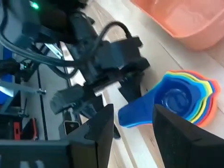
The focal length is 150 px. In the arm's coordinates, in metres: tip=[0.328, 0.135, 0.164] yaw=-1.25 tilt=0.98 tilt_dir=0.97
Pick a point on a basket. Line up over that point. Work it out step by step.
Basket: pixel (201, 18)
Going straight down, the gripper lands at: (202, 128)
Offset right in the picture ≈ 0.034 m
Offset up in the picture ≈ 0.188 m
Picture right, in the arm's axes = (cos(yaw), sin(yaw)) = (cos(-1.25), sin(-1.25)) = (0.315, -0.949)
Picture up, in the arm's axes = (-sin(yaw), cos(yaw)) = (0.949, 0.315)
Move = offset right × picture right + offset up × picture up = 0.034 × (0.315, -0.949) + 0.188 × (0.949, 0.315) = (0.189, 0.027) m
Target = tip + move = (0.328, 0.135) + (0.189, 0.027) = (0.517, 0.162) m
Length of the move = √(0.189² + 0.027²) = 0.191 m
Lined up already (within 0.02 m)? 0.191 ≥ 0.02, so no
